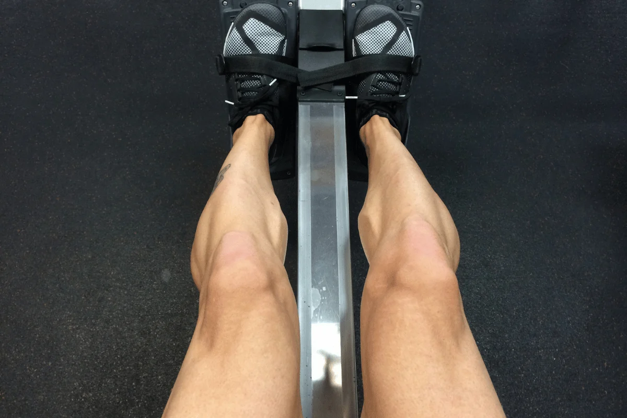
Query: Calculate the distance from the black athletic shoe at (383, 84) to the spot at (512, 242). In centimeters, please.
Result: 37.1 centimeters
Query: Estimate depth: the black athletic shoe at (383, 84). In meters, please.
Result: 0.917 meters
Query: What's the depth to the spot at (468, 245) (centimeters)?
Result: 99.0 centimeters
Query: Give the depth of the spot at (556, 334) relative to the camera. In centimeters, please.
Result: 92.0 centimeters
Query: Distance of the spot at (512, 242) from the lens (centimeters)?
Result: 99.2 centimeters
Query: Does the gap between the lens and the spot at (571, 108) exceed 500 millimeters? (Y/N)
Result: Y
